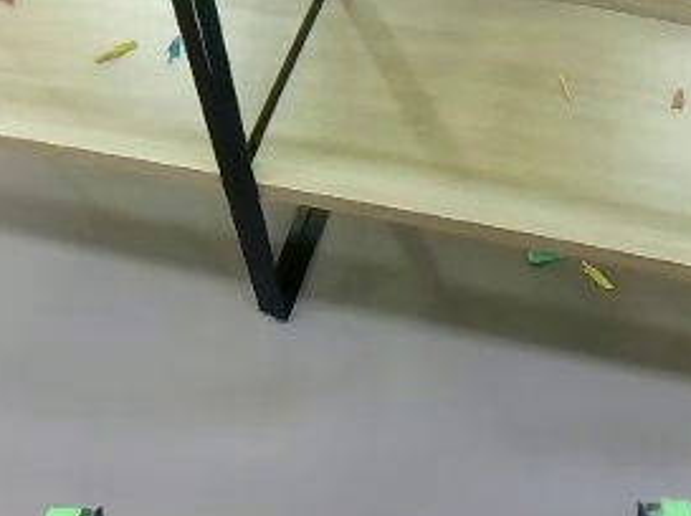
Question: If I'm looking through this camera, how far away is the point at <553, 213>? A rough figure will do. Spell it out.
Answer: Fifty centimetres

Question: Find the distance between the point at <163, 507> and the camera. A rough figure will do. Spell it out.
Answer: Fifty-nine centimetres

Question: Which has the larger distance to the camera, the point at <173, 484> or the point at <224, 259>?
Answer: The point at <224, 259>

Question: Find the distance between the point at <682, 317> and the camera. A rough figure will do. Spell it out.
Answer: Sixty-four centimetres

Question: Judging from the image, how far is the point at <682, 317> from the point at <322, 408>? A rough figure will do. Spell it out.
Answer: Twenty-seven centimetres

Question: Estimate the distance between the camera and the point at <322, 408>. A rough figure will do. Spell it out.
Answer: Sixty-two centimetres

